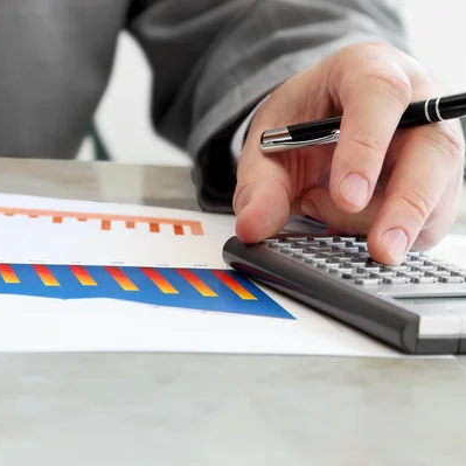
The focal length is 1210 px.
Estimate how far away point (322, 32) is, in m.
0.71
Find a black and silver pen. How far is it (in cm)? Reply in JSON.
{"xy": [409, 116], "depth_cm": 53.1}
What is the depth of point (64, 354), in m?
0.39
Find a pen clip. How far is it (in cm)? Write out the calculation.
Location: (299, 144)
Edge pixels: (262, 148), (338, 137)
Size in the image = sqrt((338 - 262)**2 + (148 - 137)**2) = 77 px
Actual size ~ 3.6 cm
Distance = focal length * actual size / size in the image = 1210 * 3.6 / 77 = 56.6 cm
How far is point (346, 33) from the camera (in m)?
0.71
